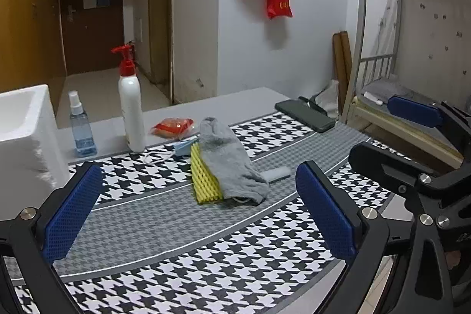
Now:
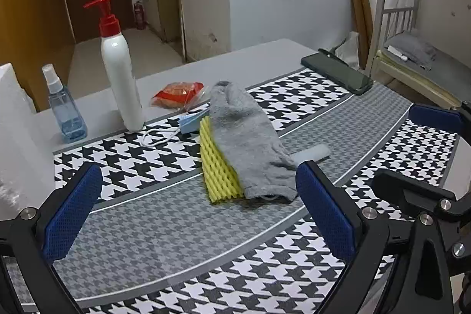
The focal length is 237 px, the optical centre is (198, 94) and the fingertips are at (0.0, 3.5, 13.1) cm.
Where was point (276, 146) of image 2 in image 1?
[248, 164]
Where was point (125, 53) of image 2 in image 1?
[138, 90]
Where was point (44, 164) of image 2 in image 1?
[65, 170]
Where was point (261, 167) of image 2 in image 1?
[236, 178]
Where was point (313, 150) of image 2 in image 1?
[277, 170]
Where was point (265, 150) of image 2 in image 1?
[239, 166]
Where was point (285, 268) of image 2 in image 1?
[254, 248]
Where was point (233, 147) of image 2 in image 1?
[216, 163]
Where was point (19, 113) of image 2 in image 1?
[52, 125]
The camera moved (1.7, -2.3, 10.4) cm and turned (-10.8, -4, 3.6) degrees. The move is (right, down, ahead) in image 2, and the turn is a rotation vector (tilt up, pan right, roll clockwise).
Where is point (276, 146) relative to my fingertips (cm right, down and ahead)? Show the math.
Match in image 1: (248, 164)
Lens distortion: small
Corrected for the turn = (248, 164) rotated by (10.8, 4, -3.6) degrees = (266, 115)
Shift in y = 115 - 146 = -31 px
Pixels from centre = 115 - 94 = 21 px
Depth = (focal length * move down - pixels from centre * move ahead) / shift = (237 * (-2.3) - 21 * 10.4) / (-31) = (-545.1 - 218.4) / (-31) = -763.5 / (-31) = 24.6 cm
Right of the camera ~ 8.6 cm
Down from the camera ~ 5.7 cm
Offset = (right, down, depth) - fingertips = (8.6, 5.7, 24.6) - (0.0, 3.5, 13.1) = (8.6, 2.2, 11.5) cm
Would closing now pinch that exact spot? no
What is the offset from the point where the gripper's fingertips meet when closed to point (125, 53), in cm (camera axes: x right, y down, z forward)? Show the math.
Match in image 1: (138, 90)
Lens distortion: small
Corrected for the turn = (138, 90) rotated by (10.8, 4, -3.6) degrees = (153, 48)
Shift in x = 153 - 125 = 28 px
Pixels from centre = 153 - 198 = -45 px
Depth = (focal length * move right - pixels from centre * move ahead) / shift = (237 * 1.7 - (-45) * 10.4) / 28 = (402.9 - (-468)) / 28 = 870.9 / 28 = 31.1 cm
Right of the camera ~ -10.0 cm
Down from the camera ~ -5.7 cm
Offset = (right, down, depth) - fingertips = (-10.0, -5.7, 31.1) - (0.0, 3.5, 13.1) = (-10.0, -9.2, 18.0) cm
Would closing now pinch that exact spot? no
